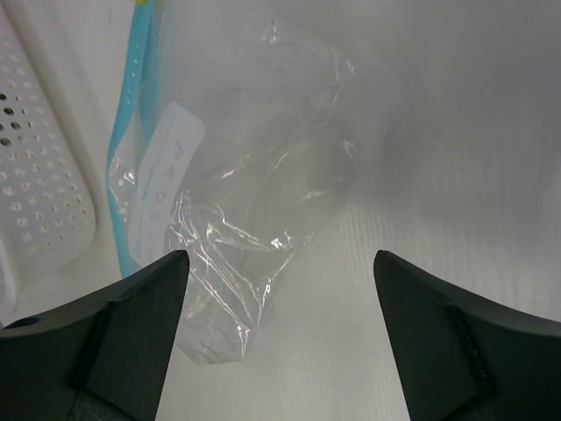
Q: what is distance of the spot at pixel x=271, y=93 to the camera
Roughly is fine. Use a full sentence.
A: Looking through the camera, the spot at pixel x=271, y=93 is about 19 centimetres away.
Q: Please report the distance between the lens and the zipper at x=131, y=105. Roughly is fine. Use a full sentence.
A: The zipper at x=131, y=105 appears at a camera distance of 25 centimetres.
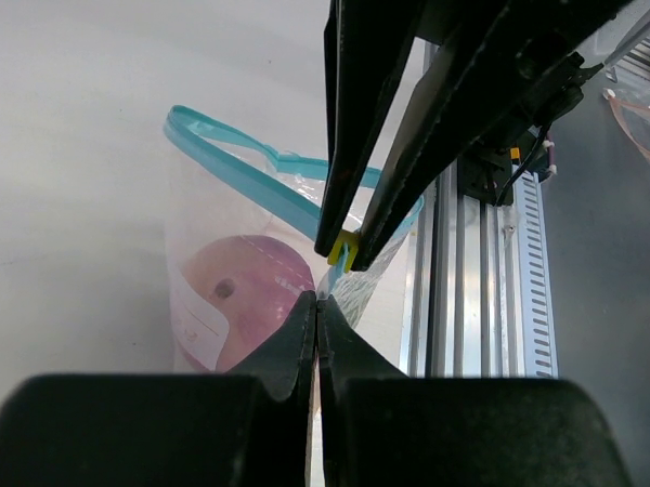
Q: what is distance of the spot at pixel x=343, y=369 to the camera
Roughly is fine. Use a full sentence.
A: Looking through the camera, the spot at pixel x=343, y=369 is about 8 centimetres away.
Q: Please report the distance between the lens and the spot at pixel x=75, y=293. Roughly is fine. Use a full sentence.
A: The spot at pixel x=75, y=293 appears at a camera distance of 31 centimetres.
